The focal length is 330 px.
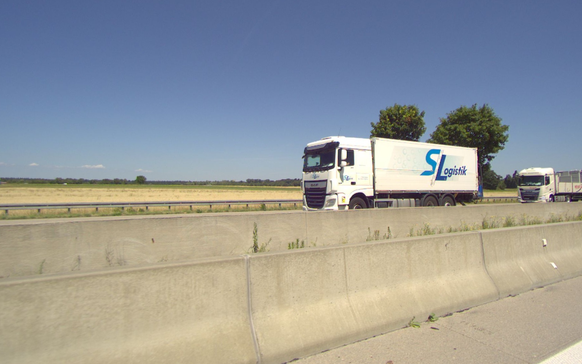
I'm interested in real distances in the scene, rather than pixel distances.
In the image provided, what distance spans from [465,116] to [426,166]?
103 feet

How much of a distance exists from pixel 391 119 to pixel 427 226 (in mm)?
28761

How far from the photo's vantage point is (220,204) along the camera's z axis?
1015 inches

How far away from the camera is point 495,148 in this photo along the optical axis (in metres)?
40.6

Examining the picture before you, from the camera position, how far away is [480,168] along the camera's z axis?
19.1m

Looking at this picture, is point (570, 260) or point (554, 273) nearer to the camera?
point (554, 273)

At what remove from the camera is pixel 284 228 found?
220 inches

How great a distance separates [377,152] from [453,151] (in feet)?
18.5

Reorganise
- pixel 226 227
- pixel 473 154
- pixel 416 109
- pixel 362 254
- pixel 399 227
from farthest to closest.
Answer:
pixel 416 109 > pixel 473 154 > pixel 399 227 > pixel 226 227 > pixel 362 254

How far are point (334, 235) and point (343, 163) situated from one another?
11.2 meters

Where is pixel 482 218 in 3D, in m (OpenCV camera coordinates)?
(4.89, 0.89, 8.64)

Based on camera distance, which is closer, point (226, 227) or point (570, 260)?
point (226, 227)

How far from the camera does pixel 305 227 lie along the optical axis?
5803 mm

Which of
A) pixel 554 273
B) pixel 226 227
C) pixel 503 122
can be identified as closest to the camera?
pixel 226 227

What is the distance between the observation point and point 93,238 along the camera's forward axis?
13.6 ft

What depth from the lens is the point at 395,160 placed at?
50.8ft

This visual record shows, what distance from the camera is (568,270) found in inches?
223

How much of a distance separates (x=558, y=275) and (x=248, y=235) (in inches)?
196

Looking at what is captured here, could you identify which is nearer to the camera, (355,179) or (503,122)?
(355,179)

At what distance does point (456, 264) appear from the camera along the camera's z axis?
438cm

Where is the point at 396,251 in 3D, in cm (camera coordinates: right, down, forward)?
(119, 75, 380)

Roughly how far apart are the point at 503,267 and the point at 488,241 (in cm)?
41

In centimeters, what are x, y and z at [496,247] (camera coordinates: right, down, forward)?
(296, 90, 489)
